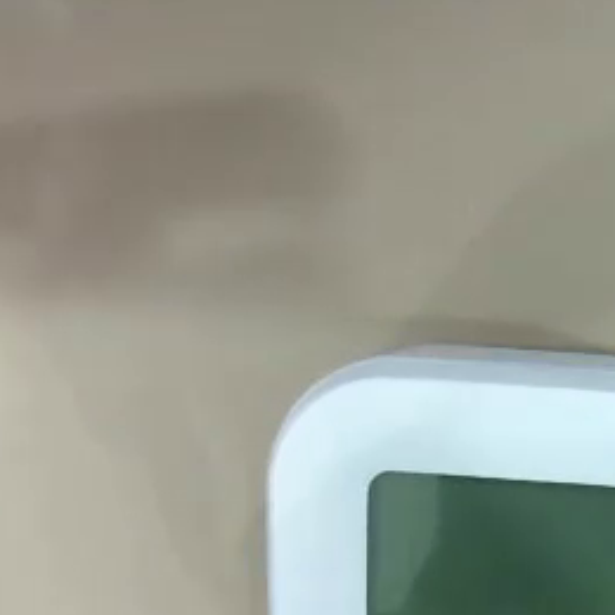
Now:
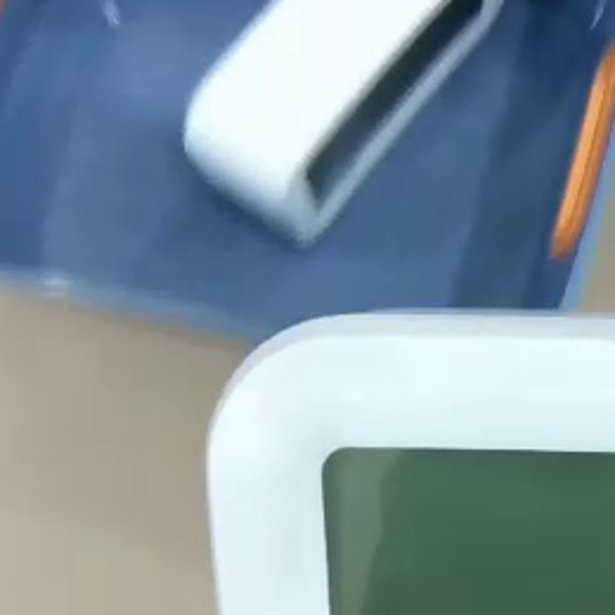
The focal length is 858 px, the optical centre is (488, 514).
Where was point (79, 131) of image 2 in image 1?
out of view
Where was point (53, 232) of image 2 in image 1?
out of view
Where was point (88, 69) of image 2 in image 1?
out of view
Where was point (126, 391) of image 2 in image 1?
out of view
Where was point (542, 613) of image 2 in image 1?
moved
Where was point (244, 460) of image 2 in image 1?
moved
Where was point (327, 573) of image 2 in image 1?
moved
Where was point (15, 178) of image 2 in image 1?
out of view
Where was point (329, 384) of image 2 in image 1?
moved
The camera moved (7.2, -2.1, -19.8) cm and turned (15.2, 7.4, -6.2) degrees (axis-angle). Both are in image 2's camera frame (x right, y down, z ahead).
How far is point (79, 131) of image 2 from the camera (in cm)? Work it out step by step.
In image 1: out of view, so can't triangulate
Estimated depth ≈ 32.8 cm
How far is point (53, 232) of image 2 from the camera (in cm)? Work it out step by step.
In image 1: out of view, so can't triangulate
Estimated depth ≈ 32.9 cm
